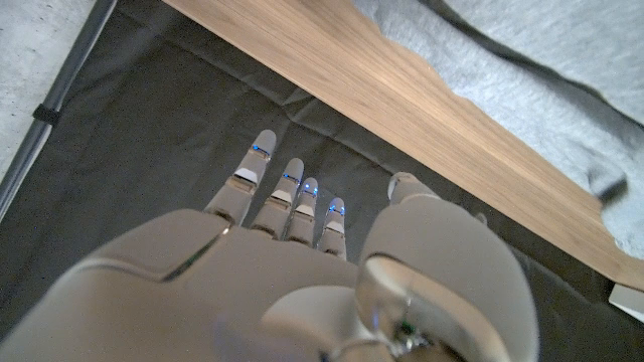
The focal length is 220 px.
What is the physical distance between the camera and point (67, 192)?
0.402 metres

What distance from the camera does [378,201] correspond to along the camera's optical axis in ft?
1.483

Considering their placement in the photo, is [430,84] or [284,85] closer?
[430,84]

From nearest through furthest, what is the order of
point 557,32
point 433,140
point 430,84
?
point 557,32 < point 430,84 < point 433,140

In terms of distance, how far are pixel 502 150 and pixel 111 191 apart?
2.057ft

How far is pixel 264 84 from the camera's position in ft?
1.411

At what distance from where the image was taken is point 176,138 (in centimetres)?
41.6

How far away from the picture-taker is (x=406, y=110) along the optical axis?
0.314 metres

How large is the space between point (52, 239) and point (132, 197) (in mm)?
151

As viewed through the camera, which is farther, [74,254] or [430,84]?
[74,254]

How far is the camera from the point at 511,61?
0.431ft

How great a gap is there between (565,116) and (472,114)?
0.120m

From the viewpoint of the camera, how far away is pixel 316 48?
29.0cm

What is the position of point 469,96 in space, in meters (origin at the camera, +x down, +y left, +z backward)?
(-0.062, -0.111, -0.164)

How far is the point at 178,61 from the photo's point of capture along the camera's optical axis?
1.368ft

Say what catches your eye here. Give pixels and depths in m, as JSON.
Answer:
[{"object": "shorts", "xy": [564, 60], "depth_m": 0.117}]

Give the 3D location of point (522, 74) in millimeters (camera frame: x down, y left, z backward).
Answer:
(-61, -121, -132)

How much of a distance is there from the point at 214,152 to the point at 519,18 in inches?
16.90
